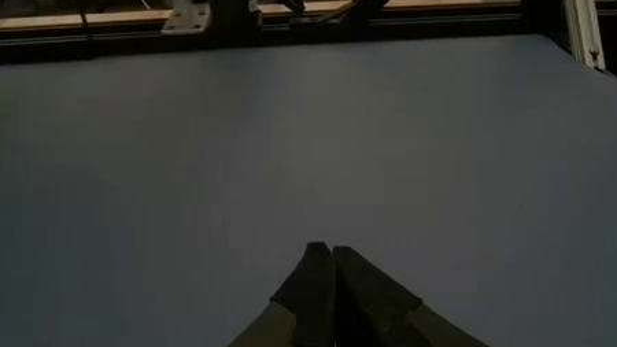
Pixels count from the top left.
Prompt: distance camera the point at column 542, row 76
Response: 44.2 centimetres.

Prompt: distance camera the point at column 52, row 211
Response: 28.5 centimetres.

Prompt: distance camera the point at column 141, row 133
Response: 36.5 centimetres.

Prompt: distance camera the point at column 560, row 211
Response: 27.5 centimetres.

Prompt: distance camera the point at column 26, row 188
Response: 30.5 centimetres.

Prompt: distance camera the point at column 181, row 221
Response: 27.5 centimetres.

